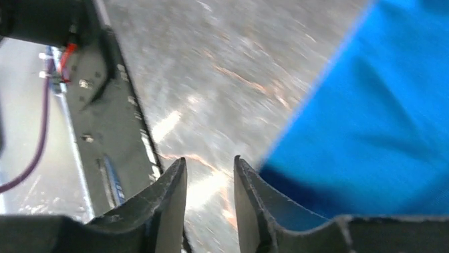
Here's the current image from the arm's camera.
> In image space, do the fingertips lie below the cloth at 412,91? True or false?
True
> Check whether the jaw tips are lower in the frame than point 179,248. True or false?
False
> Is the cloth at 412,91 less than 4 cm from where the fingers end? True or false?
False
